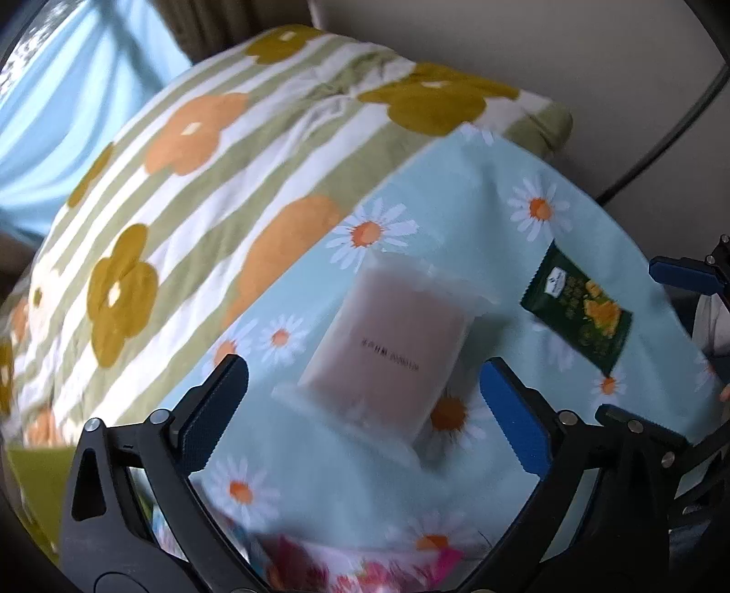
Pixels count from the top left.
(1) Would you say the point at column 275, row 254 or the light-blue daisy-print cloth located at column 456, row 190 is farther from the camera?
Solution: Comparing the light-blue daisy-print cloth located at column 456, row 190 and the point at column 275, row 254, the more distant object is the point at column 275, row 254.
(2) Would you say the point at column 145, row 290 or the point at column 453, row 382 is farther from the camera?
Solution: Comparing the point at column 453, row 382 and the point at column 145, row 290, the more distant object is the point at column 145, row 290.
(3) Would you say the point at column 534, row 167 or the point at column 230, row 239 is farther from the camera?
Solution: Comparing the point at column 230, row 239 and the point at column 534, row 167, the more distant object is the point at column 230, row 239.
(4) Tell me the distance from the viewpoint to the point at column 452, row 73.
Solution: The range from the camera to the point at column 452, row 73 is 41.8 cm.
